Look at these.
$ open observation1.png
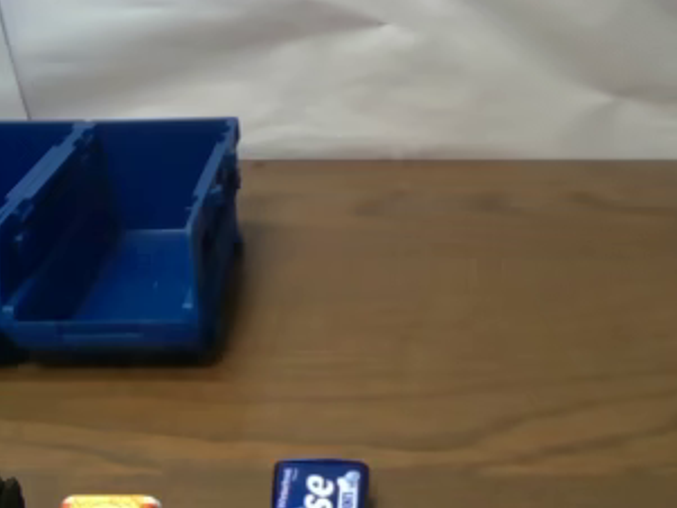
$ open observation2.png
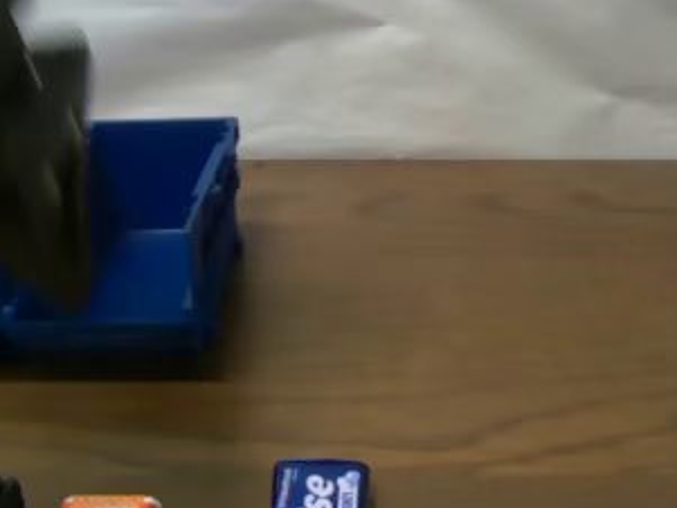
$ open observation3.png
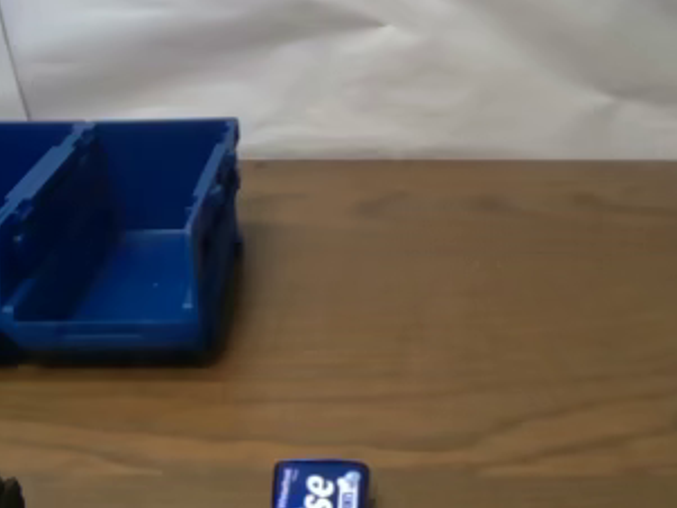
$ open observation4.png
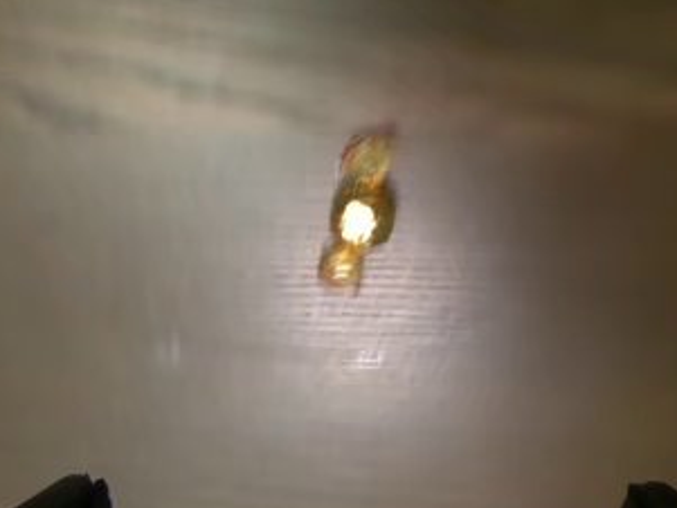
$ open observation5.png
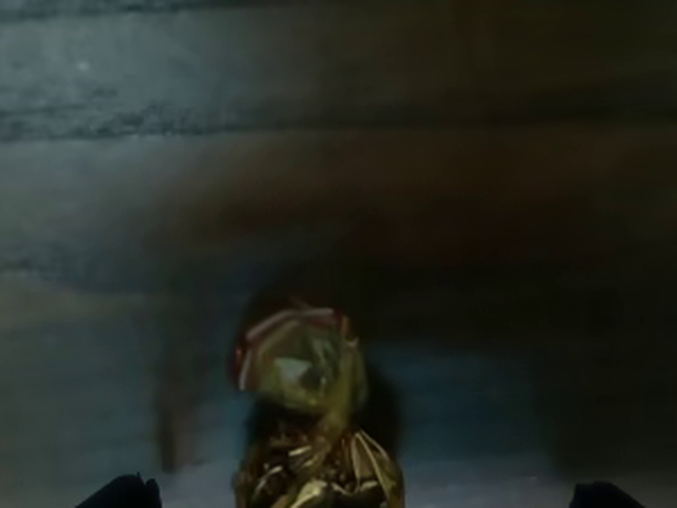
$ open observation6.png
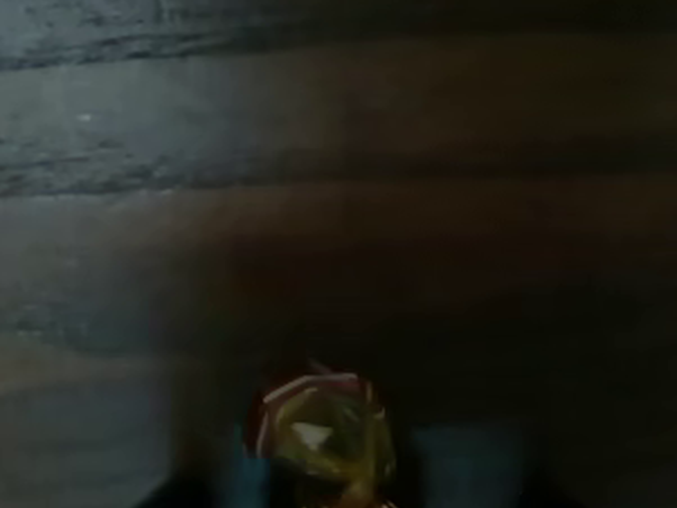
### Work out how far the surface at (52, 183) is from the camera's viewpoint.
8.0 cm

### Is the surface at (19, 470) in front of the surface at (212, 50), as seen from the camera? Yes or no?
no

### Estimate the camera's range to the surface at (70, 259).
8.4 cm

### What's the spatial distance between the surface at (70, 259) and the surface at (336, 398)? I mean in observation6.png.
3.4 cm

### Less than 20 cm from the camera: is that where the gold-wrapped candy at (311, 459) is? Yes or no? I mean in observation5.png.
yes

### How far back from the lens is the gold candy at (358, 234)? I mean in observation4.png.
26.3 cm

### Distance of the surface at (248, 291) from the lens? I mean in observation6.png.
8.5 cm

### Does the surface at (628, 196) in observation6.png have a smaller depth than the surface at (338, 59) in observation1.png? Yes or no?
yes

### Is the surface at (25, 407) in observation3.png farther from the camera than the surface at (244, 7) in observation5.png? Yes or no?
yes

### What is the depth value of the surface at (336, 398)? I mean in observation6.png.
8.5 cm

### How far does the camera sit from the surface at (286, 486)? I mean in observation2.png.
28.7 cm

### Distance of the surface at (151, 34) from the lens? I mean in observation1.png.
57.3 cm

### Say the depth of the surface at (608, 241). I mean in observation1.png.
49.2 cm

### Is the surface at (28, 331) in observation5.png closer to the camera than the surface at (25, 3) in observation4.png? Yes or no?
yes

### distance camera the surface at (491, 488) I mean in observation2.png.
31.3 cm

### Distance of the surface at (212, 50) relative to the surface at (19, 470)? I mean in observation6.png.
6.0 cm

